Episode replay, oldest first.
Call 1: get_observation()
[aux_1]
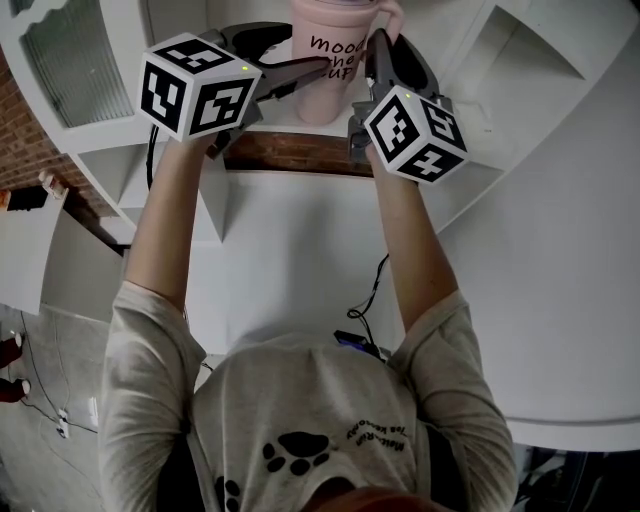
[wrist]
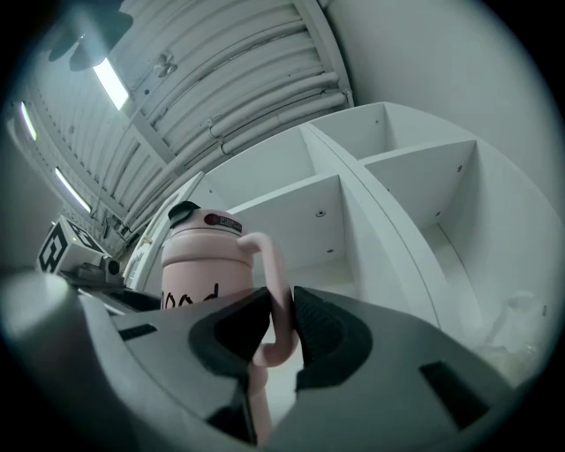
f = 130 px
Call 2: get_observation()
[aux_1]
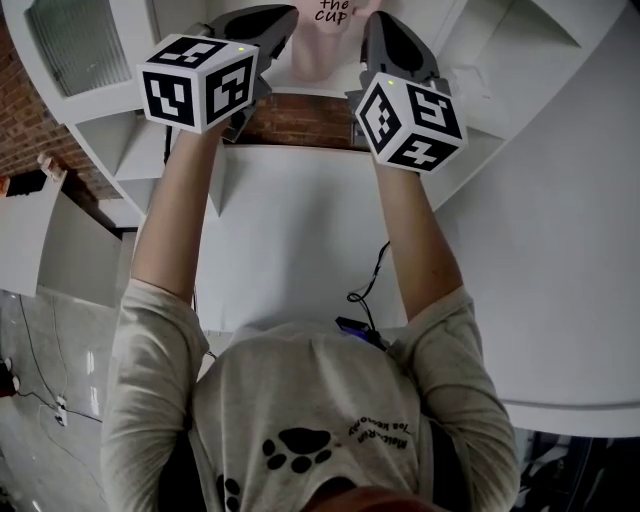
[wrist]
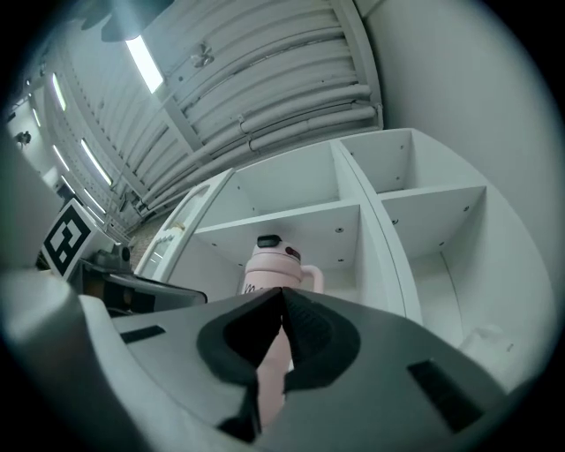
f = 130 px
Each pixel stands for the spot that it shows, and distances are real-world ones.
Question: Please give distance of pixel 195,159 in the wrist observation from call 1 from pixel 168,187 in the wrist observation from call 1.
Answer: About 0.432 m apart.

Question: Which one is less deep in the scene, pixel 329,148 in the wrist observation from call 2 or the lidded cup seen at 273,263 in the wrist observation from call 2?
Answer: Should be the lidded cup seen at 273,263 in the wrist observation from call 2.

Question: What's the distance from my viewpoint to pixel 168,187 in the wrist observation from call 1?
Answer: Close to 1.139 m.

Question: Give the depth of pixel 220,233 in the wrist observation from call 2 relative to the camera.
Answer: Pixel 220,233 in the wrist observation from call 2 sits about 0.288 m away.

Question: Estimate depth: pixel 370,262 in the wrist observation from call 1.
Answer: I'd say 0.129 m.

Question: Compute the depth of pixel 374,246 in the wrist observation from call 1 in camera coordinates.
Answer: About 0.106 m from the camera.

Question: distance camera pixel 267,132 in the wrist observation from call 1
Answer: Pixel 267,132 in the wrist observation from call 1 sits about 0.868 m away.

